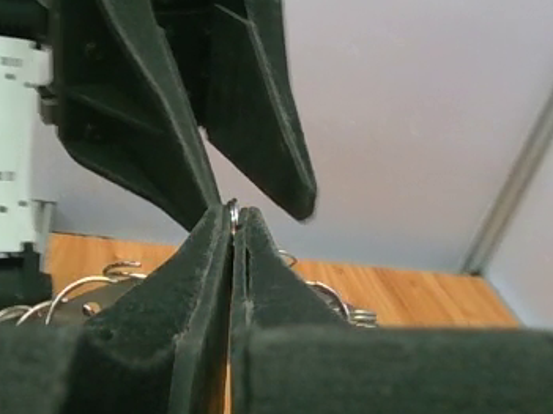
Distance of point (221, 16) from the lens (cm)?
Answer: 21.0cm
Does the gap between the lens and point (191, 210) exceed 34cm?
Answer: No
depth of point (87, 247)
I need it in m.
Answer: 0.823m
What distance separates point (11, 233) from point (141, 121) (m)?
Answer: 0.394m
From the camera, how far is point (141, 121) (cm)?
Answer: 18.6cm
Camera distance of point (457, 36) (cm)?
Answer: 87.9cm
